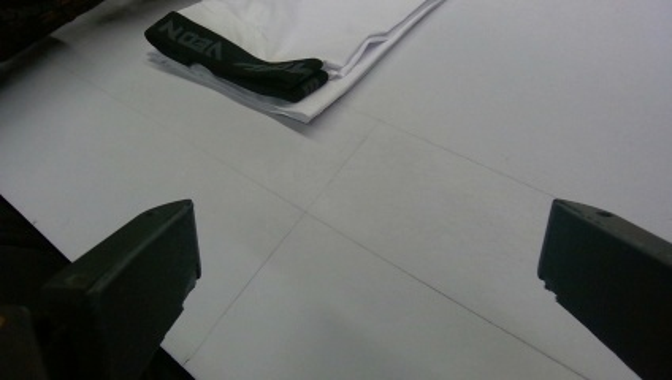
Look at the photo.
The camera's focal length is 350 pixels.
The waistband at (240, 59) lies at a distance from point (221, 276) of about 17.1 centimetres.
Of the waistband at (240, 59) and point (19, 45), the more distant from the viewpoint is point (19, 45).
The depth of point (86, 29) is 35.5 centimetres.
Measured from the camera, the closer of point (73, 53) and point (202, 326) is point (202, 326).
